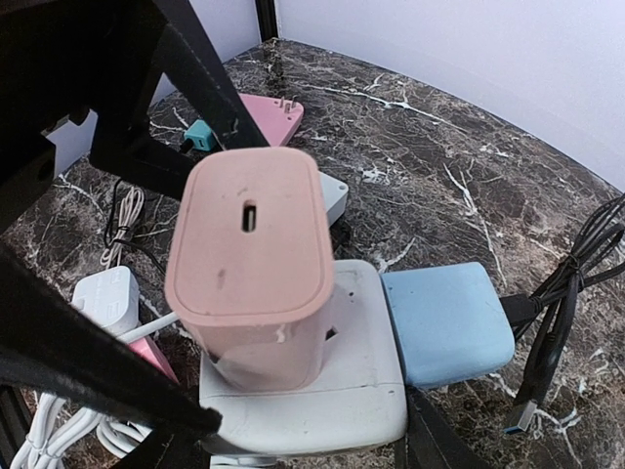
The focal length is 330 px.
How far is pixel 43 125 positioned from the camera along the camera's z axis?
72 millimetres

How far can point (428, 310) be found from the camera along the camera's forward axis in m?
0.101

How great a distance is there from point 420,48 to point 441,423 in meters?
0.571

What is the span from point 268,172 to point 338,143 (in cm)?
36.7

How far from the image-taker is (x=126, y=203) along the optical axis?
34.8 centimetres

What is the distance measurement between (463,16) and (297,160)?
1.686 feet

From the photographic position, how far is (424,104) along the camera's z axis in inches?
18.00

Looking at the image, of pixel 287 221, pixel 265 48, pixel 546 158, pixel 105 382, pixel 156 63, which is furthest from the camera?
pixel 265 48

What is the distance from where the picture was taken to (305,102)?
47.3 centimetres

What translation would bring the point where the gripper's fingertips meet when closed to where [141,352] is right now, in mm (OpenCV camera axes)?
(-107, 25, 99)

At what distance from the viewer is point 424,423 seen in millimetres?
77

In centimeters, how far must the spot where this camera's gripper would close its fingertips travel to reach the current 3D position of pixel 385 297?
4.3

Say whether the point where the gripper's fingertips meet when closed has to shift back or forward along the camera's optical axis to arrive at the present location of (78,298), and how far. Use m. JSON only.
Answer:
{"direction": "forward", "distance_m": 0.118}

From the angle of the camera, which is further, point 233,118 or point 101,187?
point 101,187

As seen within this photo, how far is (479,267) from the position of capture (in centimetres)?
11.0

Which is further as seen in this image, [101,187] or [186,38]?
[101,187]

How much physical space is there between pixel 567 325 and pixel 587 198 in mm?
373

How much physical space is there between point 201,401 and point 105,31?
0.102 meters

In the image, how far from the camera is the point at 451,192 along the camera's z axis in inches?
13.99

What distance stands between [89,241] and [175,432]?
37.4cm

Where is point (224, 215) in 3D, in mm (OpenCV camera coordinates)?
(-14, -4, 59)

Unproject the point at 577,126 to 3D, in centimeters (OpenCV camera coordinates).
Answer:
(41.6, -16.5, 37.0)

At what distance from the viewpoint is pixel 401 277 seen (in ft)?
0.355

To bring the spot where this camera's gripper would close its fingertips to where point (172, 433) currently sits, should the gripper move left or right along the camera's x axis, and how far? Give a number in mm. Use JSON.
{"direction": "left", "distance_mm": 29}

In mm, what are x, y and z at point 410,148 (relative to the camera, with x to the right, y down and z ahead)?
(136, -111, 401)

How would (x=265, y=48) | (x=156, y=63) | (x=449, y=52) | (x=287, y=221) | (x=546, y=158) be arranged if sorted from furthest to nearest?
(x=265, y=48) → (x=449, y=52) → (x=546, y=158) → (x=156, y=63) → (x=287, y=221)

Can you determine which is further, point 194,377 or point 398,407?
point 194,377
